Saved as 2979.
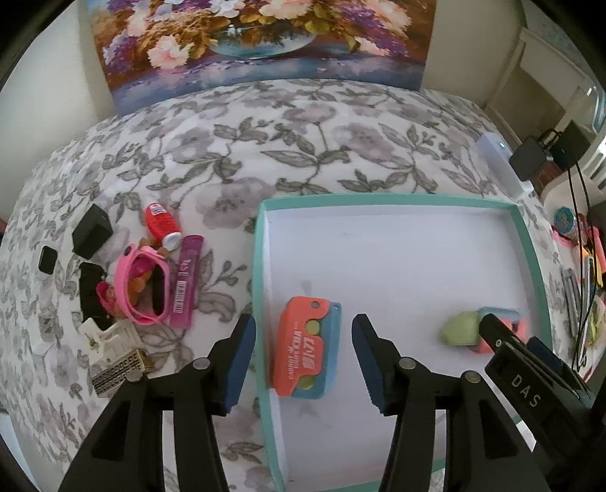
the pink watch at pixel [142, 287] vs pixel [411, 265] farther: pixel [411, 265]
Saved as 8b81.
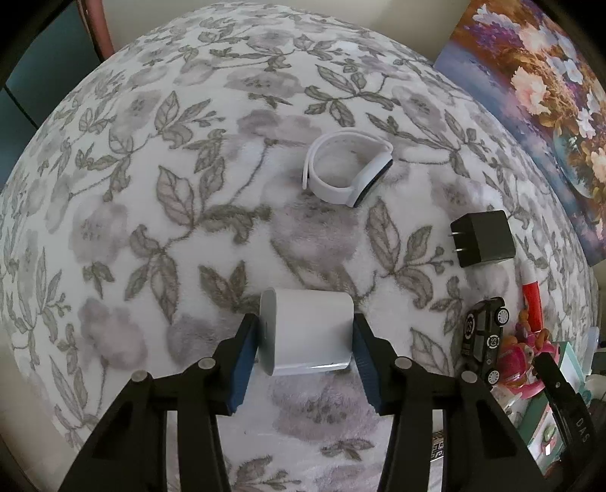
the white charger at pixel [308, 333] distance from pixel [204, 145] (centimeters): 15.0
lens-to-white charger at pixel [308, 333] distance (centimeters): 10.0
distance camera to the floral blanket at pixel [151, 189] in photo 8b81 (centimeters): 13.8
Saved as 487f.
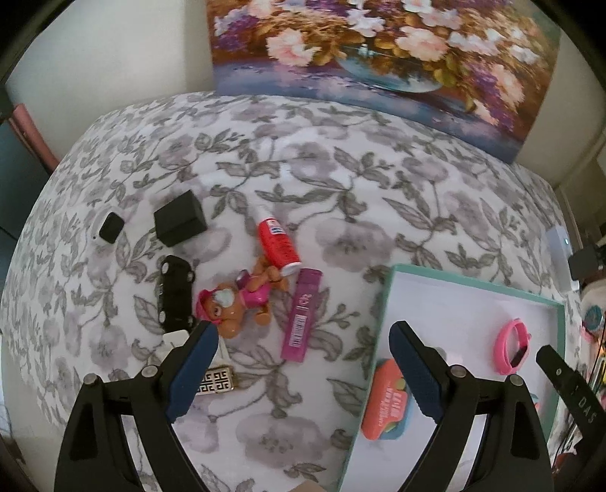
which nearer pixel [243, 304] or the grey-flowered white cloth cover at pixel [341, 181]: pixel [243, 304]
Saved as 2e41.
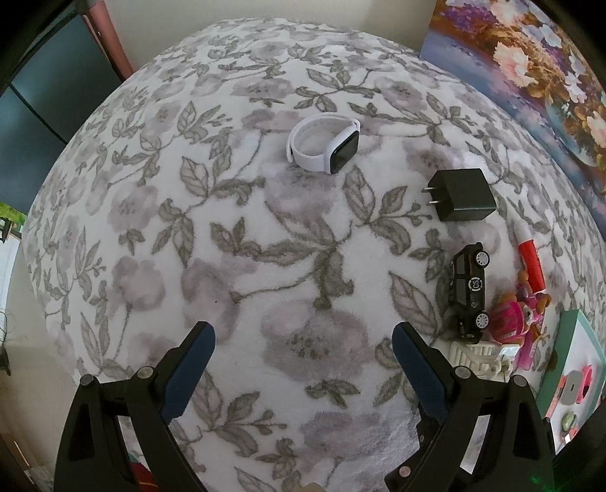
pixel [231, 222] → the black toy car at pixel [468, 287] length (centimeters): 18.2
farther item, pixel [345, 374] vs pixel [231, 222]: pixel [231, 222]
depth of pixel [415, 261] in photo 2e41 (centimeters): 16.2
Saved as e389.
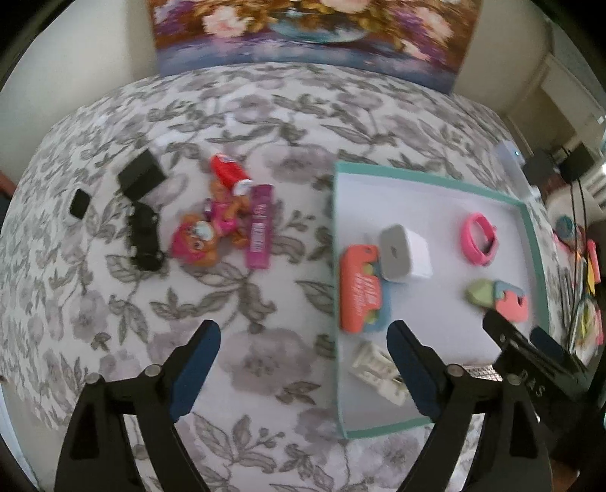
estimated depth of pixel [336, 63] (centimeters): 30.6
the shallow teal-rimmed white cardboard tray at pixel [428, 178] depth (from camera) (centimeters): 20.7
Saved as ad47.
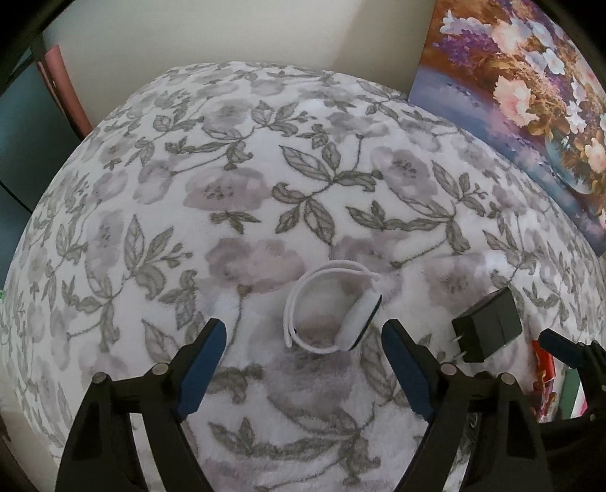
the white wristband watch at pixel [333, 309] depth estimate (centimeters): 14.8
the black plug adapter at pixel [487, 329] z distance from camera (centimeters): 11.8
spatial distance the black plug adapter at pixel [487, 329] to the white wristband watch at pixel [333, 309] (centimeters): 11.3
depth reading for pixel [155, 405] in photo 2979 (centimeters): 6.0
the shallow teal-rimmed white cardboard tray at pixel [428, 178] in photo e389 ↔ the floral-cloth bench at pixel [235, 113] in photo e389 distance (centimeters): 24.8
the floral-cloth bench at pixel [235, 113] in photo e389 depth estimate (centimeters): 25.3
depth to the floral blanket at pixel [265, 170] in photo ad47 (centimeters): 19.2
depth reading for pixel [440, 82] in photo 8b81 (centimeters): 21.8
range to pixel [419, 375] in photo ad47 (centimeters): 6.9
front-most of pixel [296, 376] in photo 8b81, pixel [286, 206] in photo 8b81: pixel [296, 376] in photo 8b81
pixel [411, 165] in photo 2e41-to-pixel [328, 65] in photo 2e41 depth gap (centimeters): 4.5
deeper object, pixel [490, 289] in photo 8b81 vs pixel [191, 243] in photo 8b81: pixel [490, 289] in photo 8b81
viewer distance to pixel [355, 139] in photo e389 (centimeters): 24.7
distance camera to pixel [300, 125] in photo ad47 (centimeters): 21.9
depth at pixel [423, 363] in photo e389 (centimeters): 7.4
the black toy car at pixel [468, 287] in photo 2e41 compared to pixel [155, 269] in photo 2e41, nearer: black toy car at pixel [468, 287] in photo 2e41
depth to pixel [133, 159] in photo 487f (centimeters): 29.0
